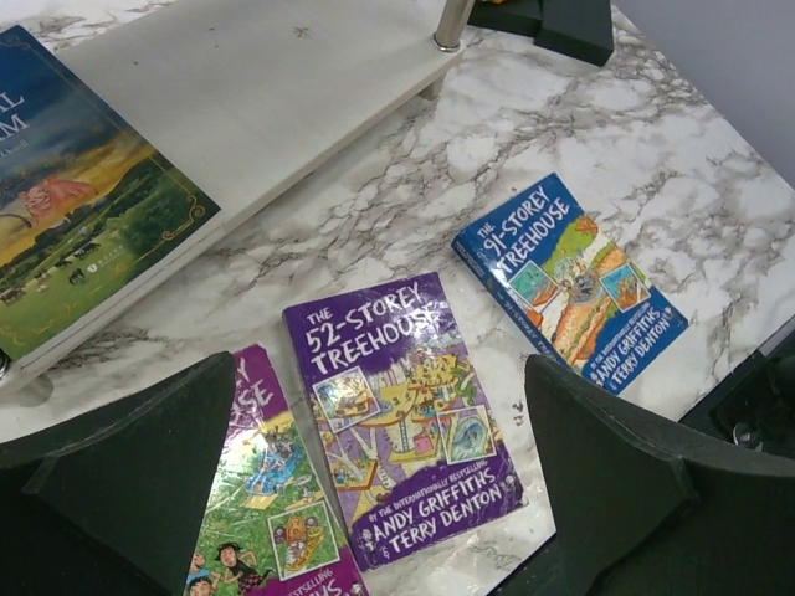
Counting pixel columns from the left edge, does the cover at (95, 207) come before the middle column? Yes.
If the photo were rotated 180 degrees, which side would the cover at (95, 207) end up on, left or right? Right.
